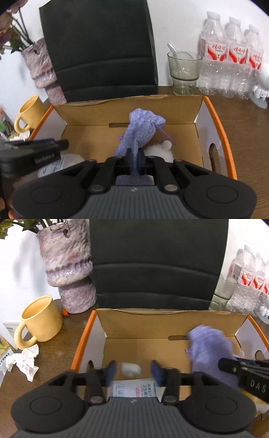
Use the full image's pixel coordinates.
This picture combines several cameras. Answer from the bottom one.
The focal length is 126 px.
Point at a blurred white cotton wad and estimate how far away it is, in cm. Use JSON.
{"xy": [131, 369], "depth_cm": 20.6}
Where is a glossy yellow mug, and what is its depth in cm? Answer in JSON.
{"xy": [40, 320], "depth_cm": 21.3}
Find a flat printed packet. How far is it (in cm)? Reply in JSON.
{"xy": [134, 387], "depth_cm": 13.8}
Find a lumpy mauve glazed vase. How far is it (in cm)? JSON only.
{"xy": [67, 269], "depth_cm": 21.7}
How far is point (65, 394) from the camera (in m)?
0.057
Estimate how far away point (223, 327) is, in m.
0.219
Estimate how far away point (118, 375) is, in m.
0.199
